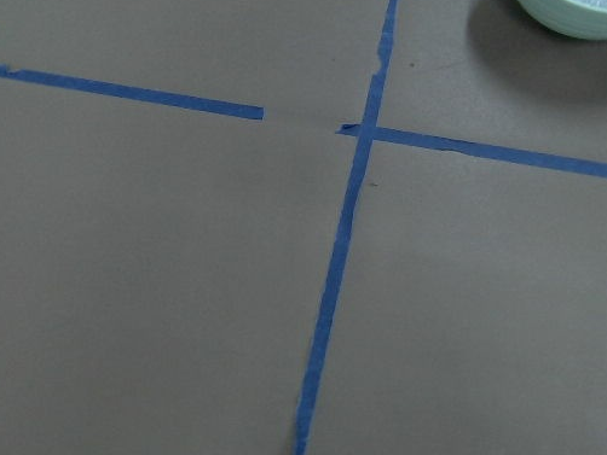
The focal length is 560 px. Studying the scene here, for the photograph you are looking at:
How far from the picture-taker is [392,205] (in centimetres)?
35.8

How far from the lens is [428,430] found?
1.016 feet

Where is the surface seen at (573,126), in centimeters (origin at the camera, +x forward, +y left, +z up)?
(36.8, -17.9, 6.7)

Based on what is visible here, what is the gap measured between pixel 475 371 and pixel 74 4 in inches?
15.34

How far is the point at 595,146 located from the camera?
1.187ft

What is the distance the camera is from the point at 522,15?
0.401 meters

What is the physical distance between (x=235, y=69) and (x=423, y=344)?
0.756 ft

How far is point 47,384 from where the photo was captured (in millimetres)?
337

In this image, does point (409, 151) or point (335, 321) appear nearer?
point (335, 321)

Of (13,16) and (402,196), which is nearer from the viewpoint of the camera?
(402,196)

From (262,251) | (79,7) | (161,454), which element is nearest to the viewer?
(161,454)

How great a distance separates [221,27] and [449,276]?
0.244 m

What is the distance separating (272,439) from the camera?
1.034 feet

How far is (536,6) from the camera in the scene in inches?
14.32

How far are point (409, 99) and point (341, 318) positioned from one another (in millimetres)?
158

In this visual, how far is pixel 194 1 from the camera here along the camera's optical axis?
42.7cm

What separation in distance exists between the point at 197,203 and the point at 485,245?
0.186 metres

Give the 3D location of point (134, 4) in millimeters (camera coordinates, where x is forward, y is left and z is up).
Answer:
(430, 126, 168)

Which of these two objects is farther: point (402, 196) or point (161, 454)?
point (402, 196)

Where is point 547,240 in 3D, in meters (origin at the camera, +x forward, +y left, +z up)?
(0.342, -0.151, -0.008)

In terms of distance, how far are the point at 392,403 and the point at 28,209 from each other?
0.877 feet

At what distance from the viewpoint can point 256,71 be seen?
40.1cm

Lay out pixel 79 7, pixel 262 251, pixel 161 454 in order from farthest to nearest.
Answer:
pixel 79 7, pixel 262 251, pixel 161 454
